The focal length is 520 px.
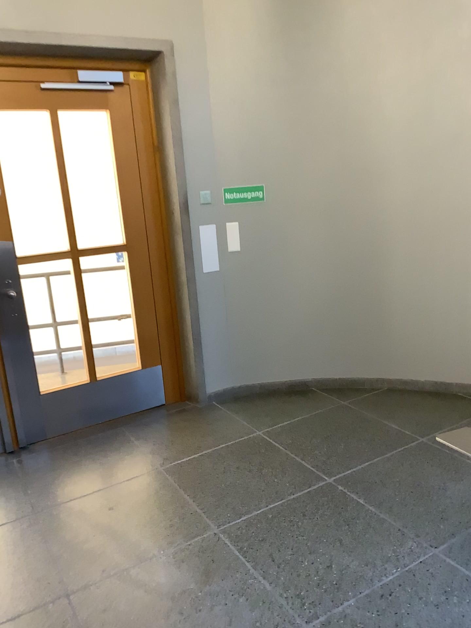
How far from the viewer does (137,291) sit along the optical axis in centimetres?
367

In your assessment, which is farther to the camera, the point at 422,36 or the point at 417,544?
the point at 422,36

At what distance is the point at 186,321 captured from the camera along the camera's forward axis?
3.76 m

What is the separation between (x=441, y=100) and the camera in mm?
3357

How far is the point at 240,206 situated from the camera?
3711mm

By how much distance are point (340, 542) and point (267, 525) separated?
34 centimetres

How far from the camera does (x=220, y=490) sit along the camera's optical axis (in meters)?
2.73

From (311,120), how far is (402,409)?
2070 millimetres

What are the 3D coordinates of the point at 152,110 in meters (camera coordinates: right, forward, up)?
(-0.54, 3.40, 1.28)

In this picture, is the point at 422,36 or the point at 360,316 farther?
the point at 360,316

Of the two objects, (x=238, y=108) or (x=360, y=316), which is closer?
(x=238, y=108)

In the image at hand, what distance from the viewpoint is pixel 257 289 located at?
12.6ft

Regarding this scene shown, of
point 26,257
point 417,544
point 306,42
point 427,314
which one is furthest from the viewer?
point 427,314

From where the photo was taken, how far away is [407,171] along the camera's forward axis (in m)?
3.53

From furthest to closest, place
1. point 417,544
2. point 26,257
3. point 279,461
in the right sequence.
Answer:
point 26,257 → point 279,461 → point 417,544

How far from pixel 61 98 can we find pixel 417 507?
302cm

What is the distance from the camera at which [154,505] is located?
2656 millimetres

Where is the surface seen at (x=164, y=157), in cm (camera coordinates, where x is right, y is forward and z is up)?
(-46, 345, 99)

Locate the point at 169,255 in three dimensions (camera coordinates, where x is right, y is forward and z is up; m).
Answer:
(-0.46, 3.66, 0.36)

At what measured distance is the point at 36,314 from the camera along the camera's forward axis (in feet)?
14.2

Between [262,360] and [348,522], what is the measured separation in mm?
1690

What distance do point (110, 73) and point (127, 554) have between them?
276 cm

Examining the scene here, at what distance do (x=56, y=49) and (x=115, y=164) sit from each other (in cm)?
73
